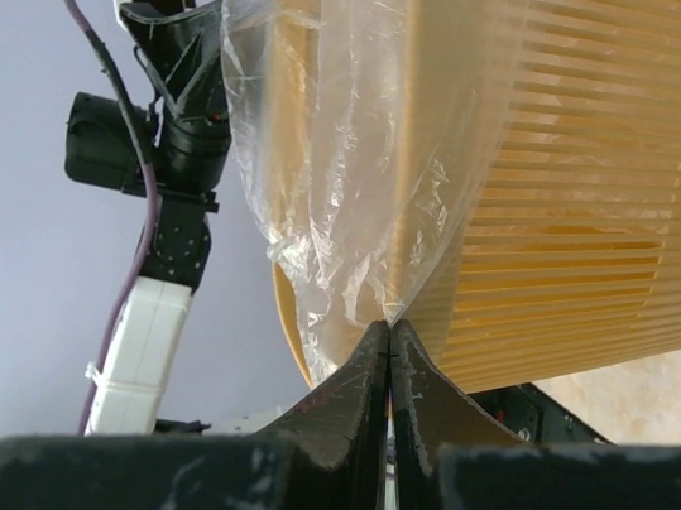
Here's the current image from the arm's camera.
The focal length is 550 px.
In this image, the depth of the surface at (442,83) is roughly 138 millimeters.
From the look of it, the surface at (413,390) is 92 millimeters from the camera.
In camera coordinates, the surface at (514,107) has a depth of 148 millimeters.
Relative to the camera, the surface at (446,403) sits at a depth of 87 millimeters.
The distance between the lens and the surface at (370,251) is 152 millimeters.
